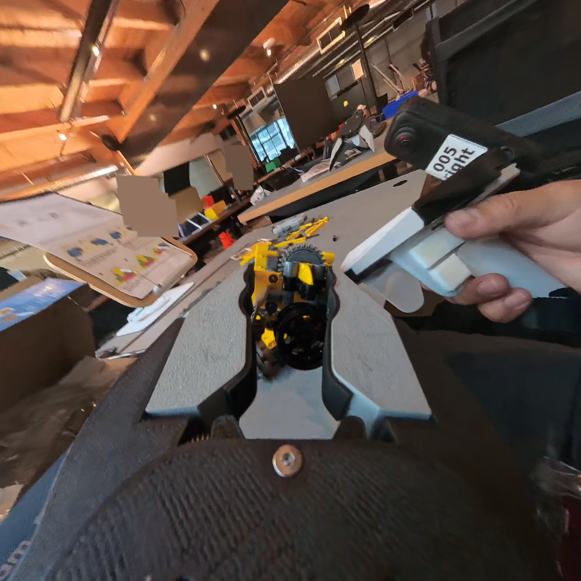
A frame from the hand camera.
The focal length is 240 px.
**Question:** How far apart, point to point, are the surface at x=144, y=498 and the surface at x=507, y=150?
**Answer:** Looks like 9.7 inches.

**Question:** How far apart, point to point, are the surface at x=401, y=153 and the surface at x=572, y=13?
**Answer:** Looks like 39.7 inches.

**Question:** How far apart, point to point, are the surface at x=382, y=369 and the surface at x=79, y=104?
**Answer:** Looks like 233.9 inches.

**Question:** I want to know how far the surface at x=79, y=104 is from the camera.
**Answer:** 153.8 inches.

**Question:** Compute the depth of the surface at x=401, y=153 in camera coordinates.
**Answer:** 8.8 inches or so.

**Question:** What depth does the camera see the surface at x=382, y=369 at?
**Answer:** 2.9 inches or so.

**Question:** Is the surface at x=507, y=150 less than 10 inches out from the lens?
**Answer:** yep

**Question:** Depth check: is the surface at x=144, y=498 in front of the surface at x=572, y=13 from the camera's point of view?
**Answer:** yep

